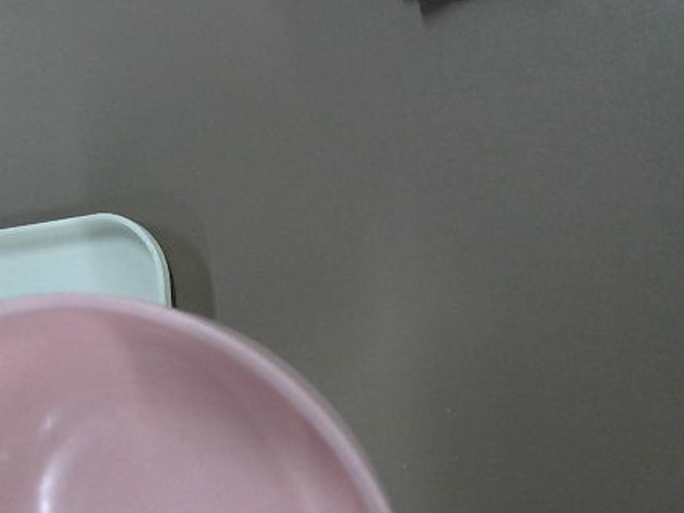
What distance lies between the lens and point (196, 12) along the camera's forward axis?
35.0 centimetres

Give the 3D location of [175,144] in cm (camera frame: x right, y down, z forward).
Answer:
(-8.0, -5.4, 35.3)

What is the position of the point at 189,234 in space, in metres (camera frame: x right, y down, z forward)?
(-0.071, -0.010, 0.350)

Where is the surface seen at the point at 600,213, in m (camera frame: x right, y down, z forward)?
(0.100, -0.017, 0.286)

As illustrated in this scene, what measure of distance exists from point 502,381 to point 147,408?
0.15m

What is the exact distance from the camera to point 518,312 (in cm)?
29.7

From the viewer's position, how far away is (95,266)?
1.197ft

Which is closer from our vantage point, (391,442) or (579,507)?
(579,507)

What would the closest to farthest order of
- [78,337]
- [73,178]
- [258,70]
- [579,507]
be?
[78,337], [579,507], [258,70], [73,178]

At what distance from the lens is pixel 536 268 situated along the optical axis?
29.5 centimetres

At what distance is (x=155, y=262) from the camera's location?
34.1 cm

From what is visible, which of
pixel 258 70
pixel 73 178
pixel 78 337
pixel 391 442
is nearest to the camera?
pixel 78 337

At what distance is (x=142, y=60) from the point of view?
36.0cm

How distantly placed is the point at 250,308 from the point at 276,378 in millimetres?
127

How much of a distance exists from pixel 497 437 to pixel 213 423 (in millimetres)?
143

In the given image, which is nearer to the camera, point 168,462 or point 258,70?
point 168,462

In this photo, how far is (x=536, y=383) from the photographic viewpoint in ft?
0.96

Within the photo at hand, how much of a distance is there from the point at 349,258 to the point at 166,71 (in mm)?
130

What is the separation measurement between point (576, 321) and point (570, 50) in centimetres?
10.7

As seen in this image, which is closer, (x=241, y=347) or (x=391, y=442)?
(x=241, y=347)

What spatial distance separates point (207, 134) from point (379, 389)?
0.14m

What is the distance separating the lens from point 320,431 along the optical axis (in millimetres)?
242

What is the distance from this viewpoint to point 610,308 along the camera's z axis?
0.28 meters
